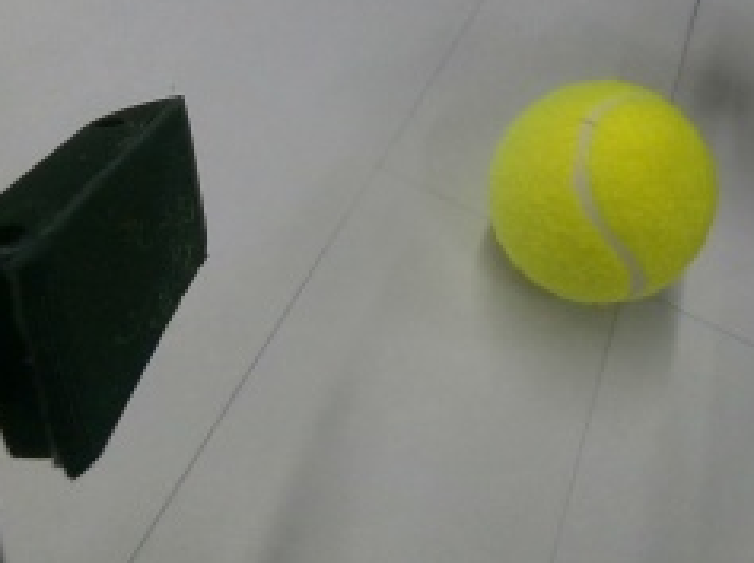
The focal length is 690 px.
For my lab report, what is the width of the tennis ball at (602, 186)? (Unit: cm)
Best guess: 6.2 cm.
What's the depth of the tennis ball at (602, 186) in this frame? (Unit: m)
It's 0.178 m away.
